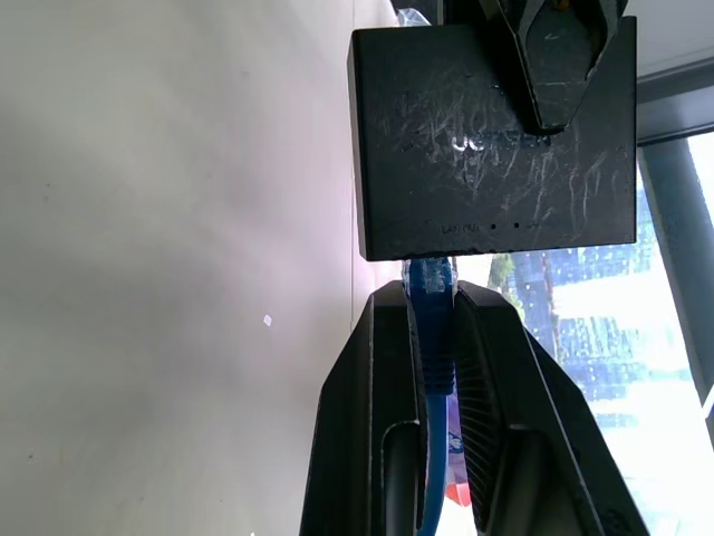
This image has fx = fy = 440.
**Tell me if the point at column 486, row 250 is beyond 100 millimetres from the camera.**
no

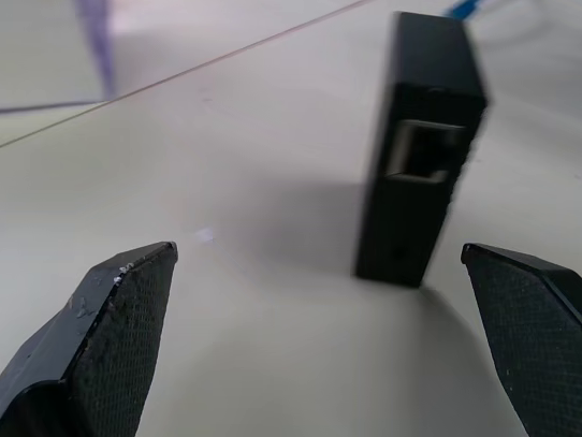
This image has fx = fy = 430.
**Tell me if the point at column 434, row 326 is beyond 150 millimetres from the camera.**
no

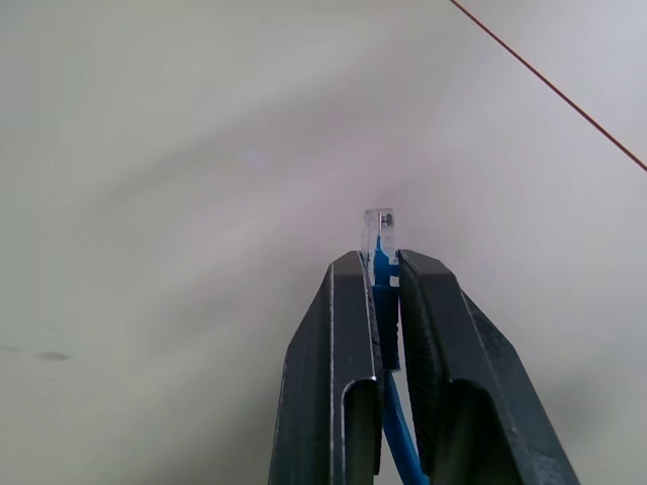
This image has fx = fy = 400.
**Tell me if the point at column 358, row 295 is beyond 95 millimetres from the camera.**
no

